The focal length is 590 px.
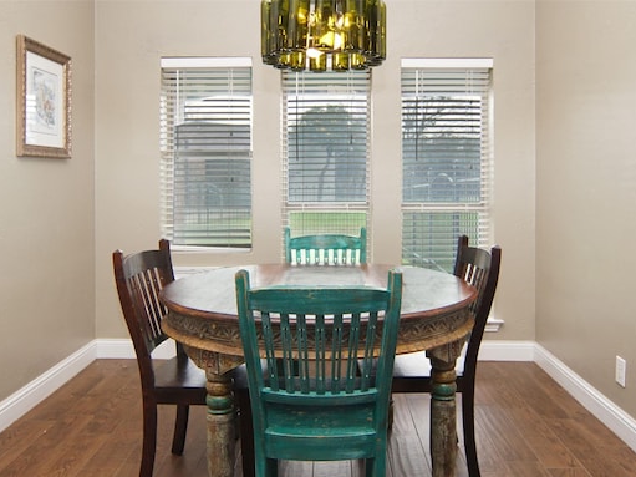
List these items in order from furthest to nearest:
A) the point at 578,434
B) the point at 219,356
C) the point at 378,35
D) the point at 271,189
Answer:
the point at 271,189 → the point at 578,434 → the point at 378,35 → the point at 219,356

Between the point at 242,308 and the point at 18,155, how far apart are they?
2142 millimetres

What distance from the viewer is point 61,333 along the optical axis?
11.8 ft

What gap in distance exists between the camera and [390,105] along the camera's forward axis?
408 centimetres

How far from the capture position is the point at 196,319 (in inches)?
73.0

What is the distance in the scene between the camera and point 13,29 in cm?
298

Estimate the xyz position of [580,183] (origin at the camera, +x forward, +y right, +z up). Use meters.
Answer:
(3.31, 1.47, 0.31)

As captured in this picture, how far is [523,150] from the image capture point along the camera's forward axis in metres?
4.07

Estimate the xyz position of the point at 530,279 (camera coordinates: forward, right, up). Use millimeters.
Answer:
(4097, 1478, -285)

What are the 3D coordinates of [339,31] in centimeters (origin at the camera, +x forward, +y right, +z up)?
(228, 8, 80)

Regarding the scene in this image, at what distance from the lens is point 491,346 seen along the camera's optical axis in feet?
13.5

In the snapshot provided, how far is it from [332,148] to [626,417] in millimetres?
2421

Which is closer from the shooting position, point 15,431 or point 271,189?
point 15,431

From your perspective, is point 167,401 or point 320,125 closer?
point 167,401

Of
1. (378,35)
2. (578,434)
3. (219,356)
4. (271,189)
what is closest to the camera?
(219,356)

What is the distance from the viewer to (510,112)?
4.06 meters

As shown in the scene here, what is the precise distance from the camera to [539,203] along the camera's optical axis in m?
4.00

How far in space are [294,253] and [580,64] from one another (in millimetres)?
1924

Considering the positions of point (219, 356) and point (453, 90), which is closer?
point (219, 356)

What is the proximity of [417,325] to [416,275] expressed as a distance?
0.74 meters

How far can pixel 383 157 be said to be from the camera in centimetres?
408

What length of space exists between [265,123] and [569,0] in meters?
2.03

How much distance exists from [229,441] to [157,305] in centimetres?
73
